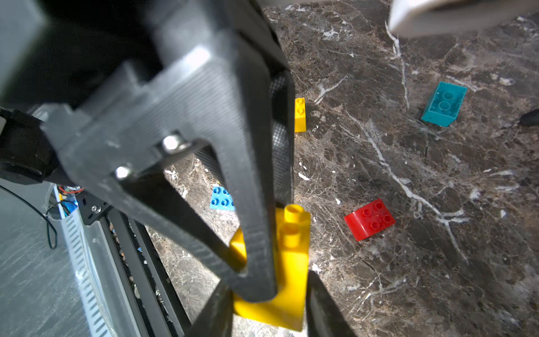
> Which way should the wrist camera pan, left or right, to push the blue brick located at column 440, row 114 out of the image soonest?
left
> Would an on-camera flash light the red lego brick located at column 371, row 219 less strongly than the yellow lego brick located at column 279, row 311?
yes
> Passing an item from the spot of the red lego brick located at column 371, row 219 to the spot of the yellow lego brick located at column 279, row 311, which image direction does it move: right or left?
left
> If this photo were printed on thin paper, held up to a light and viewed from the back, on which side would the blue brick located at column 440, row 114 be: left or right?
left
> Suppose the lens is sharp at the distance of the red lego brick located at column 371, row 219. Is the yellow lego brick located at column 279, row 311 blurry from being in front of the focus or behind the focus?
in front of the focus
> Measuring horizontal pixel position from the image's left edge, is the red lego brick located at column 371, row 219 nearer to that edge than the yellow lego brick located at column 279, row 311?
no
